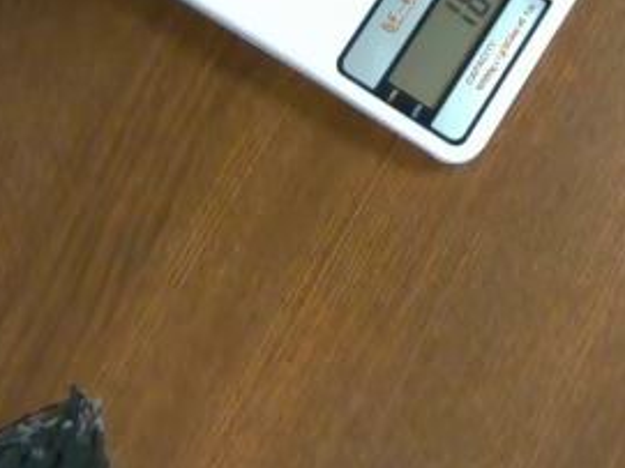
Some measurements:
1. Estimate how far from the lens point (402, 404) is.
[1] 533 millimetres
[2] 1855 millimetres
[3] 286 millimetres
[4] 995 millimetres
[3] 286 millimetres
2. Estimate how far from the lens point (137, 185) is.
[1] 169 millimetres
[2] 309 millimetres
[2] 309 millimetres
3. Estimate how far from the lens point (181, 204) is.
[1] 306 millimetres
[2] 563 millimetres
[1] 306 millimetres
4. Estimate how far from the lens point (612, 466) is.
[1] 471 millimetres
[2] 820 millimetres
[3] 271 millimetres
[3] 271 millimetres
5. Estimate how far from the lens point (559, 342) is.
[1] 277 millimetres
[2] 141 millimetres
[1] 277 millimetres
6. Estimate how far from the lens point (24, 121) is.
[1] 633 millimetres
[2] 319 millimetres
[2] 319 millimetres
